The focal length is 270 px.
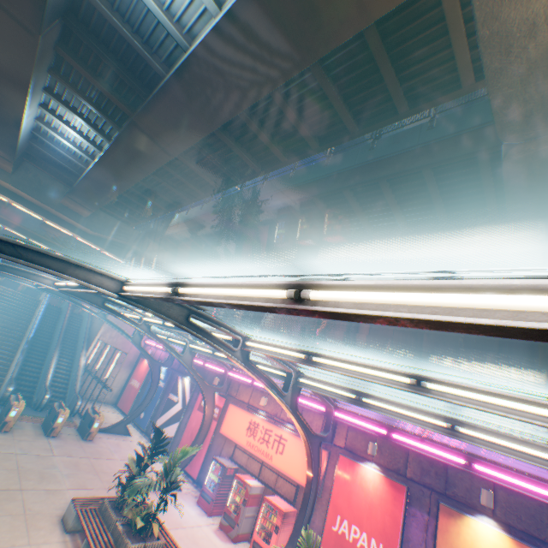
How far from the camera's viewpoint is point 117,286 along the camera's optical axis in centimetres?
564

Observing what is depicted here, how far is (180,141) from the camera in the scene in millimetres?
11547

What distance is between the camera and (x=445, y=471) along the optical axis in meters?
9.02

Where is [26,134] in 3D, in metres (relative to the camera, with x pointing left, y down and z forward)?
(14.52, -8.20, 16.05)

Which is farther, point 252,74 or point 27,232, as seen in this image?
point 27,232

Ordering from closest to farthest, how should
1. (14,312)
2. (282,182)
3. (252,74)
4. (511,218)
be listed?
1. (252,74)
2. (511,218)
3. (282,182)
4. (14,312)

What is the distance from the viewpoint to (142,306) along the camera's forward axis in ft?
19.4

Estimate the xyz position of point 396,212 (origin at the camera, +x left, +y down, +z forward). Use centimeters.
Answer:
(-584, -291, 1302)

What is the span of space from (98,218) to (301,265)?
757 inches

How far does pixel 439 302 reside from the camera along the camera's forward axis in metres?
1.66

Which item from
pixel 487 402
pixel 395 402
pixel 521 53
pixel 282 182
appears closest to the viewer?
pixel 487 402

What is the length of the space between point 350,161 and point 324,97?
4.35 metres

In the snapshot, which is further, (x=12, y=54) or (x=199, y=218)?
(x=199, y=218)

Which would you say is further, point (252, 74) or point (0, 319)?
point (0, 319)

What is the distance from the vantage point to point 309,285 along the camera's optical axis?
2412 mm

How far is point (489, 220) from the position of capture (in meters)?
11.4

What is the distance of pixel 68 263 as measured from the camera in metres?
5.06

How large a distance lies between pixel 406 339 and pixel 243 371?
22.9 metres

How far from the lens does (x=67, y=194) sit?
21.8m

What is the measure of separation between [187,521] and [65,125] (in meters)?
20.6

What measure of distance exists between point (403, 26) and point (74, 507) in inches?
687

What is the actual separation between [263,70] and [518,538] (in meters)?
14.7

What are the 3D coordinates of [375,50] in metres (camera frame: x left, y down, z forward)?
(-2.83, -6.21, 7.63)
